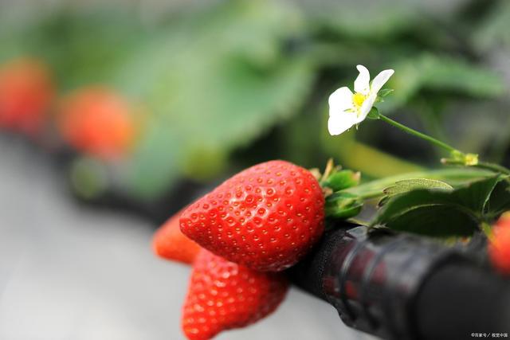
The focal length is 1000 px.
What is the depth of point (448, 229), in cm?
29.4
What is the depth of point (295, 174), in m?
0.30
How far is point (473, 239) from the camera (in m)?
0.29
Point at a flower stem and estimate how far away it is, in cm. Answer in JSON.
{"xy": [419, 134], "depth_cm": 28.4}
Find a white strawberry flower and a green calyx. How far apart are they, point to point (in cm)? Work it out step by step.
White strawberry flower: at (355, 101), depth ~ 29.8 cm
Green calyx: at (336, 193), depth ~ 31.0 cm
Offset in the image plane ~ 2.8 cm
Depth offset = 31.0 - 29.8 = 1.2 cm
Total distance = sqrt(offset in the image plane**2 + depth offset**2) = sqrt(2.8**2 + 1.2**2) = 3.0 cm
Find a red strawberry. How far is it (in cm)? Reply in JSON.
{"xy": [260, 216], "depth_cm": 29.5}
